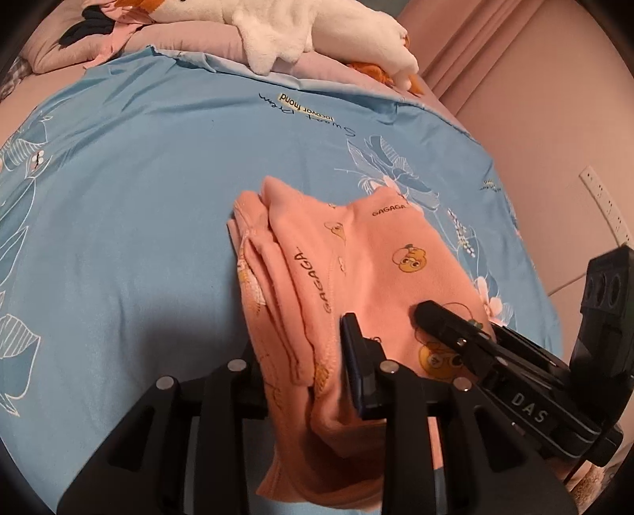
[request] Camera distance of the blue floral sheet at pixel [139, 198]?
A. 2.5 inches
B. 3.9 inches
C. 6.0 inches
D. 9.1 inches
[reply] C
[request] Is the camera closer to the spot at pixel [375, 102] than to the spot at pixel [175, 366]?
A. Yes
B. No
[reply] B
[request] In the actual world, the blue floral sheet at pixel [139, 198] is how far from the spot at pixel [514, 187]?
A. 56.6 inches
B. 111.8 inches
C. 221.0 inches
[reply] A
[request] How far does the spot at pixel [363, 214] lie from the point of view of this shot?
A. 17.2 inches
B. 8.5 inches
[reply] B
